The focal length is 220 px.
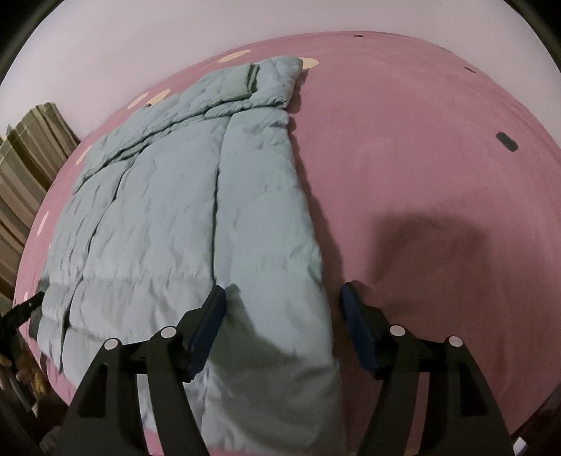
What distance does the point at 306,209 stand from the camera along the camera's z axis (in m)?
0.128

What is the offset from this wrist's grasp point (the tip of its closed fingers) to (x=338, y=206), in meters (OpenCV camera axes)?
(0.034, -0.059, 0.013)

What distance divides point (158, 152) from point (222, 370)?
8.94 inches

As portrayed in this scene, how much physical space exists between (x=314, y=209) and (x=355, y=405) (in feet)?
0.403

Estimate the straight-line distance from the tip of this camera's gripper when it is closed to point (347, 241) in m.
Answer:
0.051

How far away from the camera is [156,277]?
0.130m

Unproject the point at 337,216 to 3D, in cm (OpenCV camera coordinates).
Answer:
(3.4, -1.5, 13.9)

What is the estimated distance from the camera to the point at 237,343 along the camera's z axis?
3.94 inches

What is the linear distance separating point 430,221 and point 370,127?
11.0cm

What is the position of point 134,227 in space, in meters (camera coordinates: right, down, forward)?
(-0.129, -0.010, 0.154)

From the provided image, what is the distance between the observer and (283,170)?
0.143 m

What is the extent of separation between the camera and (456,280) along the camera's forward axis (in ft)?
0.333

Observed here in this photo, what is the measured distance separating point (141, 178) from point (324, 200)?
18.6 cm

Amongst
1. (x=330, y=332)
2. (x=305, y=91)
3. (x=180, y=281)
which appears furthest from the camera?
(x=305, y=91)

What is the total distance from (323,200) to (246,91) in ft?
0.575

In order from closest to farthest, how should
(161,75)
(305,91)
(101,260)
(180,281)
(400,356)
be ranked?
(400,356)
(180,281)
(101,260)
(305,91)
(161,75)

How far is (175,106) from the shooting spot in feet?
0.891

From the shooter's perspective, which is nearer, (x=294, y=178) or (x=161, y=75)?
(x=294, y=178)

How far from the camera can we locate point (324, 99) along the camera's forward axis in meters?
0.215

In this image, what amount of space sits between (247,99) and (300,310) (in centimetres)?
23.4

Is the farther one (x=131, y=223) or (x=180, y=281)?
(x=131, y=223)

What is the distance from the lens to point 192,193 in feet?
0.498

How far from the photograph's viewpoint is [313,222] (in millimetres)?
140

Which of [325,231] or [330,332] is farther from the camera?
[325,231]

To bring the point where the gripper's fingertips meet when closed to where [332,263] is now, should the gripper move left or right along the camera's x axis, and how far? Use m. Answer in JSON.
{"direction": "right", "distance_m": 0.026}

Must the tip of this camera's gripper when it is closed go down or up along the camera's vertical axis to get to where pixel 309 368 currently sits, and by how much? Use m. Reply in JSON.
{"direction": "down", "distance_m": 0.022}

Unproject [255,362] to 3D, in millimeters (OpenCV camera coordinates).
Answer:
(-15, 59, 93)
